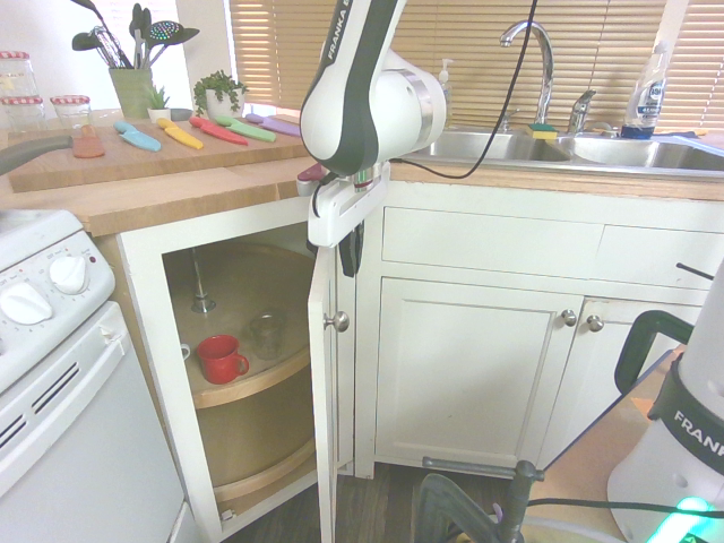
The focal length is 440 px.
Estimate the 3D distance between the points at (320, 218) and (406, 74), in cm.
20.0
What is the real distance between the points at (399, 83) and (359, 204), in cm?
20.6
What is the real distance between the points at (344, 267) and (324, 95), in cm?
32.6
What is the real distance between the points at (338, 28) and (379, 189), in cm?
31.1
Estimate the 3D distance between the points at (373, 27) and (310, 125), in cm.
11.2
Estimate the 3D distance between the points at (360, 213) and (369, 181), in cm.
5.1
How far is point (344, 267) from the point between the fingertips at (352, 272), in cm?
1.9
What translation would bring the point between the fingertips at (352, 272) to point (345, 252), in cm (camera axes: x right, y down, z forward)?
-1.0, -3.0, -3.7
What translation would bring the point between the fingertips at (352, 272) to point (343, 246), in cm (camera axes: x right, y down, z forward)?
-1.3, -4.0, -4.5
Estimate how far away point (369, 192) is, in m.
0.665
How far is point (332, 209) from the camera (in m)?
0.572
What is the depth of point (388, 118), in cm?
44.9
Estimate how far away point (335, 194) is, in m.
0.573
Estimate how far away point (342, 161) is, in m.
0.452
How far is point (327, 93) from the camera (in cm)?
42.9
